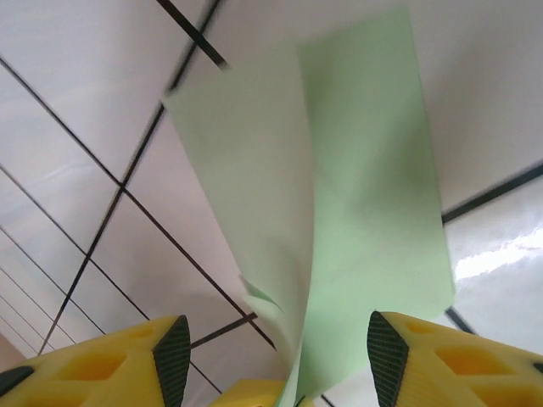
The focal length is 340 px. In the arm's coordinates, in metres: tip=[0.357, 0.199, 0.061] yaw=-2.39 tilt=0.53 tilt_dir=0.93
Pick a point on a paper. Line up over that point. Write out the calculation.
Paper: pixel (374, 253)
Going straight down, the gripper lands at: (340, 237)
Offset right in the picture ≈ 0.014 m
Offset up in the picture ≈ -0.004 m
Picture right, in the arm's axes = (cos(yaw), sin(yaw)) = (cos(-2.39), sin(-2.39)) = (-0.731, -0.683)
Picture up, in the arm's axes = (-sin(yaw), cos(yaw)) = (0.683, -0.731)
Move = offset right · picture right + offset up · picture up = 0.014 · (-0.731, -0.683) + (-0.004) · (0.683, -0.731) = (-0.013, -0.007) m
Target = tip + move = (0.357, 0.199) + (-0.013, -0.007) = (0.344, 0.192) m
Distance to move = √((-0.013)² + (-0.007)²) = 0.015 m
Lined up already (within 0.02 m)? 0.015 < 0.02, so yes
